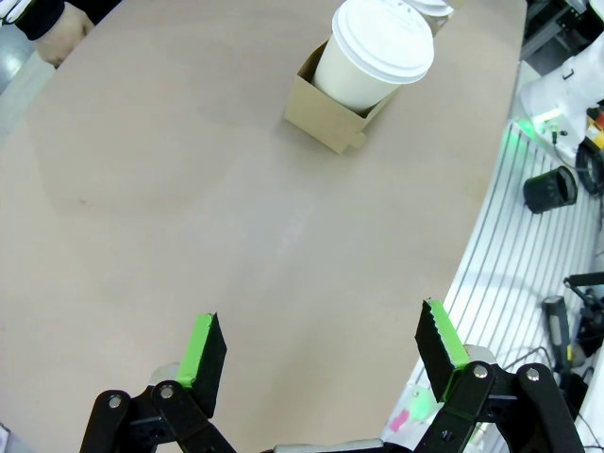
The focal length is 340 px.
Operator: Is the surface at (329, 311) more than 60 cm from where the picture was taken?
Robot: nope
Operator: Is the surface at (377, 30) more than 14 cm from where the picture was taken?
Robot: yep
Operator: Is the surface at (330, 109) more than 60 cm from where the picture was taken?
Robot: nope
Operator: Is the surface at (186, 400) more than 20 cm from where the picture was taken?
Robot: nope
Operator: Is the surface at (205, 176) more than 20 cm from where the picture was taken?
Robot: yep
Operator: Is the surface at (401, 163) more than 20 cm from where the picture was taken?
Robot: yep
